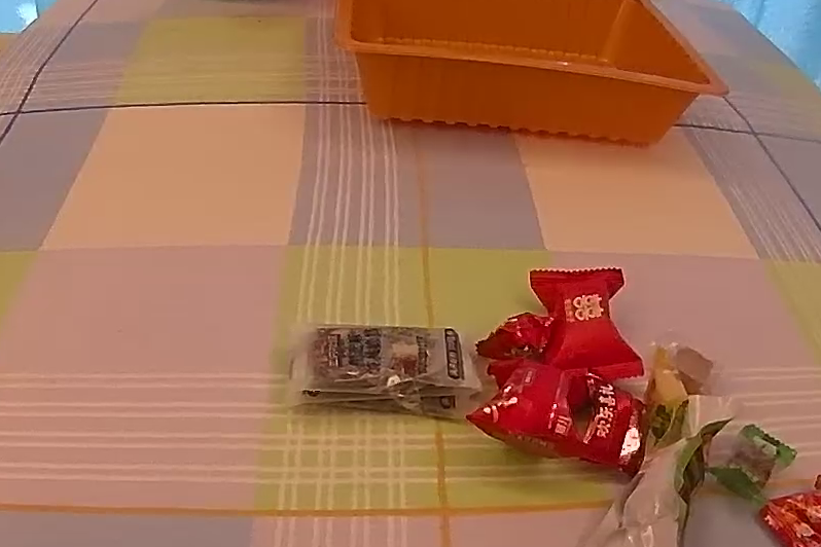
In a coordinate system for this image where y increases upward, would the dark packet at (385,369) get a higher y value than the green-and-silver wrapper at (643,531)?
yes

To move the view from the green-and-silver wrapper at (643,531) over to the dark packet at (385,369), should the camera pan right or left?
left

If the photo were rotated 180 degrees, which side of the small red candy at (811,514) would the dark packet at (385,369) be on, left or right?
right

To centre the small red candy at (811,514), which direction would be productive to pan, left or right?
right

